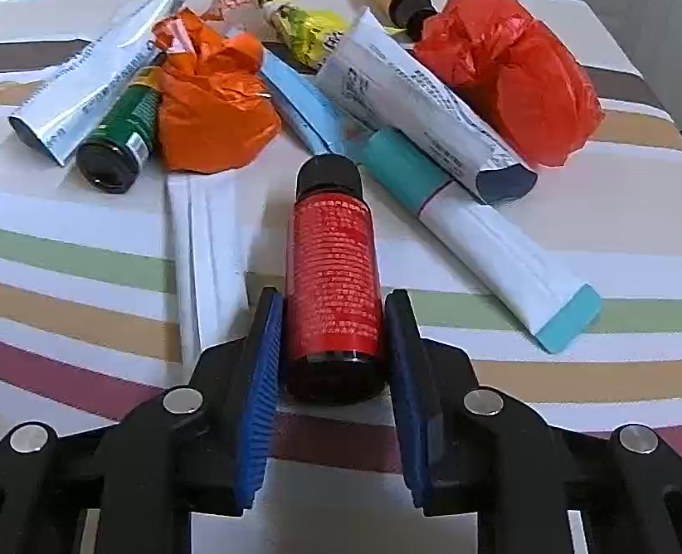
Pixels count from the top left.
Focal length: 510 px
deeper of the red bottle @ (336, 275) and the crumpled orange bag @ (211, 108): crumpled orange bag
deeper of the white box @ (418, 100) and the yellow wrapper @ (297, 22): yellow wrapper
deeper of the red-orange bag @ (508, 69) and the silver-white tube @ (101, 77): silver-white tube
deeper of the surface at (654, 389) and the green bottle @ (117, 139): green bottle @ (117, 139)
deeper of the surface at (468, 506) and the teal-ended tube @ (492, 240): teal-ended tube @ (492, 240)
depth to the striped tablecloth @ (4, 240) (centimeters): 15
